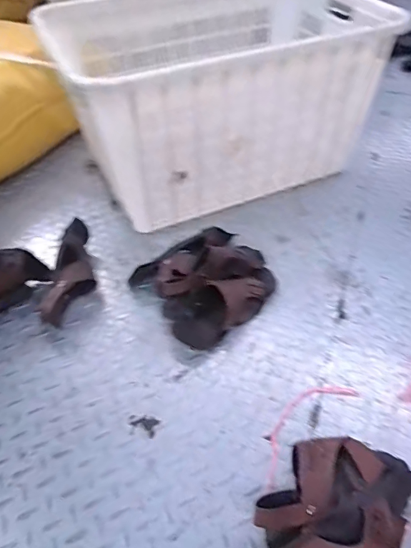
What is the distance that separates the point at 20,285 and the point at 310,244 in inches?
24.73

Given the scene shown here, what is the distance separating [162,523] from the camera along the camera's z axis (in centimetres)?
59.9

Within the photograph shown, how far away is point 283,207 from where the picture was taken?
1071 mm

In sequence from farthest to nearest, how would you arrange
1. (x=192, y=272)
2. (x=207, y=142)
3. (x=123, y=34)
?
(x=123, y=34) → (x=207, y=142) → (x=192, y=272)

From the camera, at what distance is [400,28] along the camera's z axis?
0.905 metres

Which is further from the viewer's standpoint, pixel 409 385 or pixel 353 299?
pixel 353 299

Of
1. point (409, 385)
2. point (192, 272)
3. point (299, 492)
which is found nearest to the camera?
point (299, 492)

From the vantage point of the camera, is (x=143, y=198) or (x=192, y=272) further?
(x=143, y=198)

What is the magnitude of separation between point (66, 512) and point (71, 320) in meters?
0.359

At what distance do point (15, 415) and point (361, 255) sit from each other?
2.459 ft

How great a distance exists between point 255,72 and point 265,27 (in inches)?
19.77

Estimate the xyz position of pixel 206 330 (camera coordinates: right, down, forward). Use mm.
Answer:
(2, 107, 808)

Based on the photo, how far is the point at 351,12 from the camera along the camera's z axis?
1.080 m

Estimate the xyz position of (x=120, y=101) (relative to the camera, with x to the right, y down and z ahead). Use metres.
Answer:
(-0.146, -0.297, 0.766)

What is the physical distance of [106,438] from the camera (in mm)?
690

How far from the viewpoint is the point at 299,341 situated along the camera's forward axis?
80.0 centimetres

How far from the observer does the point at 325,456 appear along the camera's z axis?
1.946 ft

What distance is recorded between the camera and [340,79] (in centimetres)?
94.9

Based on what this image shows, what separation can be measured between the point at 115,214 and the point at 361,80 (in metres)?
0.656

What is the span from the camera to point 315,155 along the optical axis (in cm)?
108.2

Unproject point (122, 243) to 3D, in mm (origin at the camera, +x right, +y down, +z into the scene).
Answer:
(-194, -71, 1032)

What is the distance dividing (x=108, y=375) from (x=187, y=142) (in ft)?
1.585

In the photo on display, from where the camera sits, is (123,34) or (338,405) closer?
(338,405)
